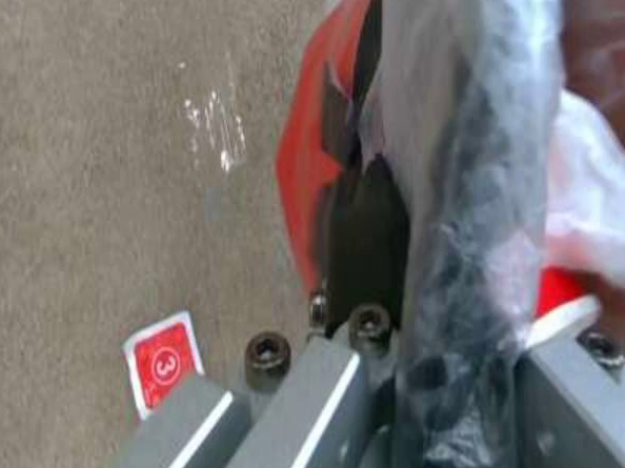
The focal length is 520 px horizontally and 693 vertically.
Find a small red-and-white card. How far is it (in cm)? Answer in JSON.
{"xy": [163, 354], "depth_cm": 38.8}
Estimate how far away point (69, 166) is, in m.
0.383
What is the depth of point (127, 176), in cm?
39.4
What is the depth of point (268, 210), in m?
0.425
